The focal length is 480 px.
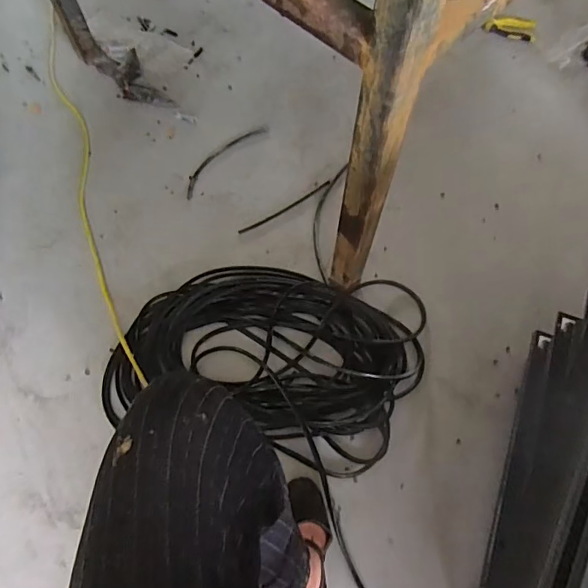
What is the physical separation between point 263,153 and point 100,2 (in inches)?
28.06

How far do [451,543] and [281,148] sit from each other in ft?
2.84

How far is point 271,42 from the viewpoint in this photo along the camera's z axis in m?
1.22

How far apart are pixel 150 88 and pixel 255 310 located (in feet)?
2.20

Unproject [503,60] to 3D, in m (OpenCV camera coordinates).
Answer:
(0.543, -0.607, 1.231)

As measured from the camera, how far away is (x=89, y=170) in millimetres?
1097

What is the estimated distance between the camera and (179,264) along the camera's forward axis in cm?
98.9

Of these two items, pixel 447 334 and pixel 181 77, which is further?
pixel 181 77

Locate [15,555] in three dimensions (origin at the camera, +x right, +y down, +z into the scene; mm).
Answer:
(-468, 440, 807)

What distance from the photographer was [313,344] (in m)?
0.91

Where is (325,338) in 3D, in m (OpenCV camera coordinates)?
(0.060, 0.085, 0.912)

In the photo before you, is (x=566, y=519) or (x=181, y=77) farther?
(x=181, y=77)

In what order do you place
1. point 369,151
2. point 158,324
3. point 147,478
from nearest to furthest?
point 147,478, point 369,151, point 158,324

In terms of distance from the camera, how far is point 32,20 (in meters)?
1.28

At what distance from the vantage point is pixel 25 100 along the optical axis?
1168 millimetres

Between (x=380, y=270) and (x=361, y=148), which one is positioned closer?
(x=361, y=148)

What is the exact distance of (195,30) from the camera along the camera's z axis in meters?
1.28

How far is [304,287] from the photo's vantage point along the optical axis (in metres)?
0.95

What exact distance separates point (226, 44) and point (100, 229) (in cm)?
61.5

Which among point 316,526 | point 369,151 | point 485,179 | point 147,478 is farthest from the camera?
point 485,179

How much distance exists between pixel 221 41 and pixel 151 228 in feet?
1.92

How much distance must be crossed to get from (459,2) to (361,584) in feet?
2.68

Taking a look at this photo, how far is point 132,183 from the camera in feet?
3.54
